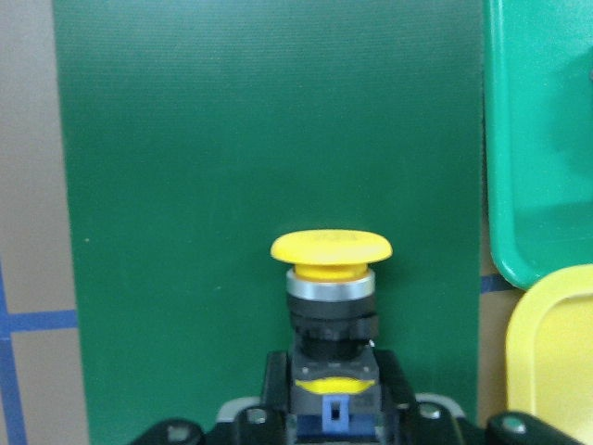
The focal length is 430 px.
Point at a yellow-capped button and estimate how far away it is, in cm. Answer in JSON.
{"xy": [330, 254], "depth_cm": 13.3}
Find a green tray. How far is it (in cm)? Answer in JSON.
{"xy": [538, 41], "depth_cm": 22.1}
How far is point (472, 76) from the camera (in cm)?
15.3
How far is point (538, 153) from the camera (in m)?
0.23
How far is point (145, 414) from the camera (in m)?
0.16
